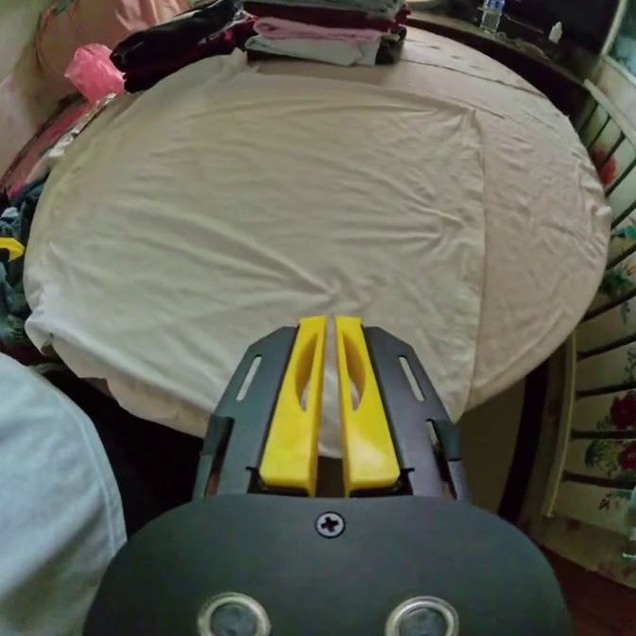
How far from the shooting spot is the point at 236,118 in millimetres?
402

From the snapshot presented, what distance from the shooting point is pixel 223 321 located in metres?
0.274

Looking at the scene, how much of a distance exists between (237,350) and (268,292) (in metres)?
0.069

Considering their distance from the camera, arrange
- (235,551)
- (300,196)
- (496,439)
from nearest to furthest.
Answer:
(235,551), (300,196), (496,439)

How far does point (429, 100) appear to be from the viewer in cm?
40.0

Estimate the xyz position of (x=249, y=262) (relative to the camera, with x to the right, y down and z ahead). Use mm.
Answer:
(-79, -64, 296)

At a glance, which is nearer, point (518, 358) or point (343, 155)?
point (518, 358)

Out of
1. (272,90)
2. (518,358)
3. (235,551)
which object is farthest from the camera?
(272,90)

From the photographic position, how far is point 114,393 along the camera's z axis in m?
0.261

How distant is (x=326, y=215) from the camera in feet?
1.015

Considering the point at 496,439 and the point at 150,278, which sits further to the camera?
the point at 496,439

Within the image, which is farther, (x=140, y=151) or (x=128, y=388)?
(x=140, y=151)

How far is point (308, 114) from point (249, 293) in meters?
0.351

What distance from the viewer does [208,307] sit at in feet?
0.920

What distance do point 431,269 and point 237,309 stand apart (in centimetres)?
21.7

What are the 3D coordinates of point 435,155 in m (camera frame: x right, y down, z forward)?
(0.178, -0.251, 0.340)

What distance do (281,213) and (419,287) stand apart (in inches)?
7.43

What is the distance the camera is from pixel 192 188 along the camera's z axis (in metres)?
0.346

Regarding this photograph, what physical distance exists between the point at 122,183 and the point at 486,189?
61.2cm

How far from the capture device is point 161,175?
36.6cm

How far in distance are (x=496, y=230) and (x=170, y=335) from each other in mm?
425

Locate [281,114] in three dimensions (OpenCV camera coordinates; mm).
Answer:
(-69, -364, 394)

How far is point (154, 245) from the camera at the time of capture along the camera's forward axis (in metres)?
0.317
